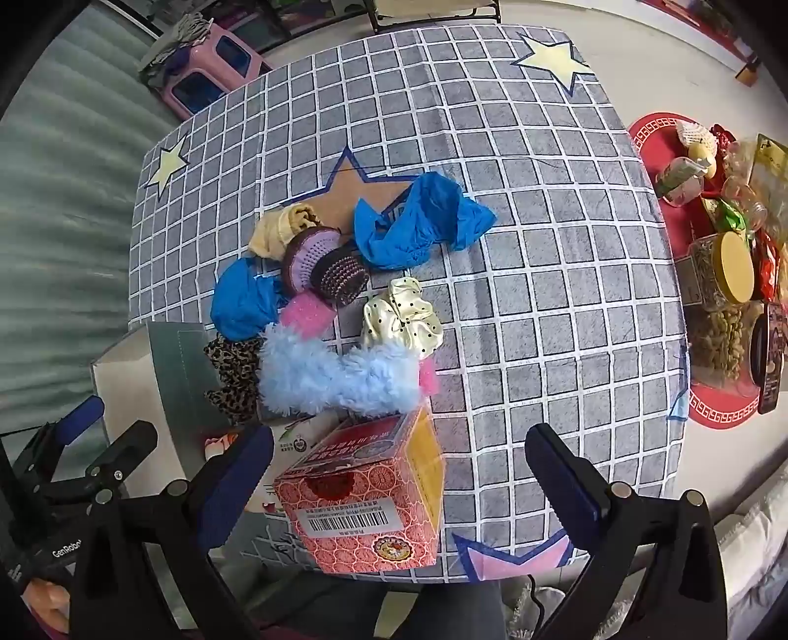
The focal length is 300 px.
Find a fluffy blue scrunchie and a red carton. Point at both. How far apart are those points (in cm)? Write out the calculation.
Fluffy blue scrunchie: pixel (302, 376), depth ≈ 21.9 cm
Red carton: pixel (362, 500), depth ≈ 14.1 cm
Difference across the image ≈ 7.7 cm
Depth difference = 21.9 - 14.1 = 7.8 cm
Total distance = √(difference across the image² + depth difference²) = √(7.7² + 7.8²) = 11.0 cm
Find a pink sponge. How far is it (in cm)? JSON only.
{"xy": [305, 314], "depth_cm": 28.4}
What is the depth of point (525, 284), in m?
0.27
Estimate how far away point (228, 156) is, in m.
0.32
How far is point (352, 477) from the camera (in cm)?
14.3
